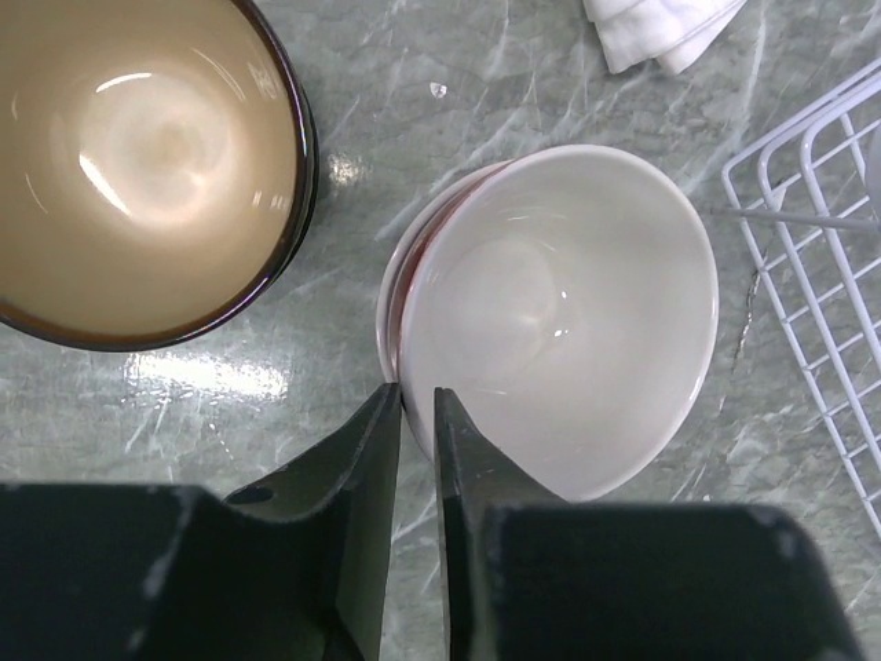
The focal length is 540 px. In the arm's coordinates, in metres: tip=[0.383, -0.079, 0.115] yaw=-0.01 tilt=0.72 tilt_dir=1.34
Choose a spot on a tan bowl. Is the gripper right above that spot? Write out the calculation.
Tan bowl: at (160, 172)
Spot straight below the gripper: (410, 385)
Error right in the image ≈ -0.082 m
Error up in the image ≈ 0.065 m
Image right, in the arm's axes = (cos(yaw), sin(yaw)) = (cos(-0.01), sin(-0.01)) = (1.000, -0.010)
Image up, in the arm's axes = (-sin(yaw), cos(yaw)) = (0.010, 1.000)
Move = error right * image right + error up * image up = -0.082 * (1.000, -0.010) + 0.065 * (0.010, 1.000) = (-0.081, 0.066) m
Goal = tip + move = (0.383, -0.079) + (-0.081, 0.066) = (0.302, -0.013) m
Distance to move = sqrt((-0.081)^2 + 0.066^2) = 0.104 m
Lined up (within 0.02 m)? 0.104 >= 0.02, so no
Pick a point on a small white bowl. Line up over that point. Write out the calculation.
Small white bowl: at (560, 306)
Spot straight below the gripper: (410, 385)
Error right in the image ≈ 0.071 m
Error up in the image ≈ 0.016 m
Image right, in the arm's axes = (cos(yaw), sin(yaw)) = (cos(-0.01), sin(-0.01)) = (1.000, -0.010)
Image up, in the arm's axes = (-sin(yaw), cos(yaw)) = (0.010, 1.000)
Move = error right * image right + error up * image up = 0.071 * (1.000, -0.010) + 0.016 * (0.010, 1.000) = (0.071, 0.015) m
Goal = tip + move = (0.383, -0.079) + (0.071, 0.015) = (0.454, -0.064) m
Distance to move = sqrt(0.071^2 + 0.015^2) = 0.073 m
Lined up already (within 0.02 m)? 0.073 >= 0.02, so no
